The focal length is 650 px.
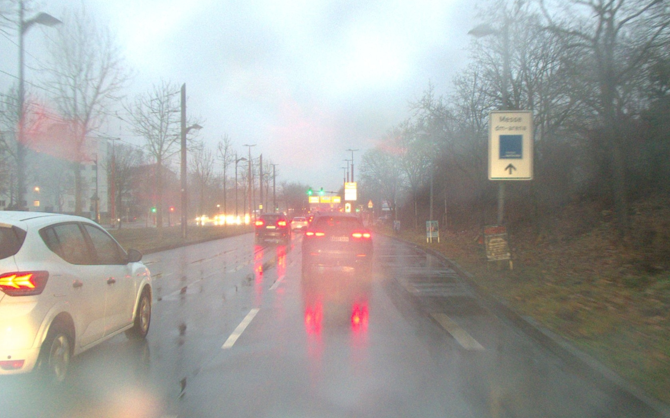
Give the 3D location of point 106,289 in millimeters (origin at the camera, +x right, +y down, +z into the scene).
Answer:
(-2274, 769, 6466)

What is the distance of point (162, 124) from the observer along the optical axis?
3130 cm

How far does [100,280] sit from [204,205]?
36554 millimetres

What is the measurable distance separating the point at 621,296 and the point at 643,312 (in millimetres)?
1533

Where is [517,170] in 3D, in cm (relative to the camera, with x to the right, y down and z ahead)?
(469, -94, 1652)

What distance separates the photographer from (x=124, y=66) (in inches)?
830

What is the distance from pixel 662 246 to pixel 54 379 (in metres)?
10.8

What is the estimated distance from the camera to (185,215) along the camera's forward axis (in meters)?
36.2

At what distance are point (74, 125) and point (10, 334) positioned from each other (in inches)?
709

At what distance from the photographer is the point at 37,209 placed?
5.50 meters

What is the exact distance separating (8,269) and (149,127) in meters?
27.6

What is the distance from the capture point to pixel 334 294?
1592 cm

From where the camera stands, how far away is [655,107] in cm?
1793

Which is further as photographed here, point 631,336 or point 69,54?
point 69,54

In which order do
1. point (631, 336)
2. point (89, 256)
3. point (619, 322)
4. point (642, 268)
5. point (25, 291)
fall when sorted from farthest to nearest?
point (642, 268) > point (619, 322) > point (631, 336) > point (89, 256) > point (25, 291)

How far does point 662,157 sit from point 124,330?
604 inches

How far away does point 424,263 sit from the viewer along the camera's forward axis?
55.4 ft

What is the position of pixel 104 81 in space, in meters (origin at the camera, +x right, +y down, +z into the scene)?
(-7.55, -3.98, 21.32)

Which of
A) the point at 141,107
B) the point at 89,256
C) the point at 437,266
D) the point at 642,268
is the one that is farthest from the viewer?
the point at 141,107

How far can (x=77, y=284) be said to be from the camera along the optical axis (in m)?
5.67

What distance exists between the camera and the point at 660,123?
1795cm

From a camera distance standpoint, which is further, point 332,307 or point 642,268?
point 332,307

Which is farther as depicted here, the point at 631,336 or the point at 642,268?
the point at 642,268
